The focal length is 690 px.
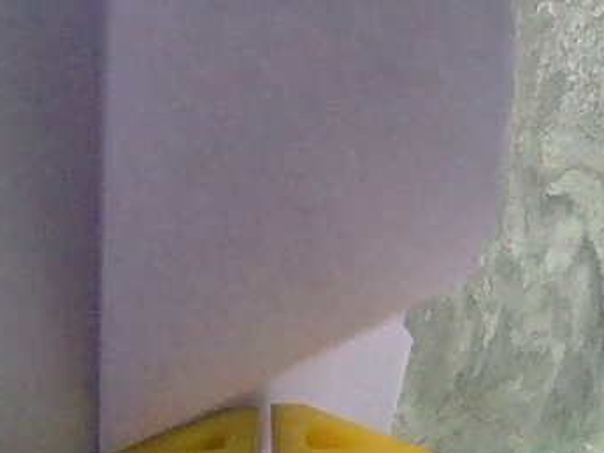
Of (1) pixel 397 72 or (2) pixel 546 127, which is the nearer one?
(1) pixel 397 72

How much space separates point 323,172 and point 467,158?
35 mm

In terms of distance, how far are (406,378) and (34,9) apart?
3.89 inches

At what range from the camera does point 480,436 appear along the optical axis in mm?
175

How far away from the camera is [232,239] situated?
0.076 metres

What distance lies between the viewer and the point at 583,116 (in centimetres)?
16.0

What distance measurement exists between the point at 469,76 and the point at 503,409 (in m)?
0.108

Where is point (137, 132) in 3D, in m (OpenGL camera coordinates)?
(-0.015, 0.009, -0.063)

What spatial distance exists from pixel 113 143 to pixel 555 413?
20.3cm

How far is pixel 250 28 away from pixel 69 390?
0.041 meters

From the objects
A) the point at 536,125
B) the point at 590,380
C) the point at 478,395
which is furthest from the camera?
the point at 590,380

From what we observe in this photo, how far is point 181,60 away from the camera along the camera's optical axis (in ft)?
0.210

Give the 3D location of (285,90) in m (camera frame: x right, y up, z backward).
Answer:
(-0.002, 0.015, -0.075)

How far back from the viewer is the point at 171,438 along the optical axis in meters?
0.081

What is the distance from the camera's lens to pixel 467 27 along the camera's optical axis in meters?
0.101

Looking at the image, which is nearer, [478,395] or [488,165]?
[488,165]

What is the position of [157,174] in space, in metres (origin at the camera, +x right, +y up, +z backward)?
(-0.014, 0.005, -0.066)

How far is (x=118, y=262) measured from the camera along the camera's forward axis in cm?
6.7

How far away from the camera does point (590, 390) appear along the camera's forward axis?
25.5cm

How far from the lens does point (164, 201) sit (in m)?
0.068

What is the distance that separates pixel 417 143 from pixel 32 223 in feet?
0.183

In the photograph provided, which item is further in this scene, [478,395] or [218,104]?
[478,395]

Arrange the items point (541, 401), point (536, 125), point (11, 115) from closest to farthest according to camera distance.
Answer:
point (11, 115) → point (536, 125) → point (541, 401)
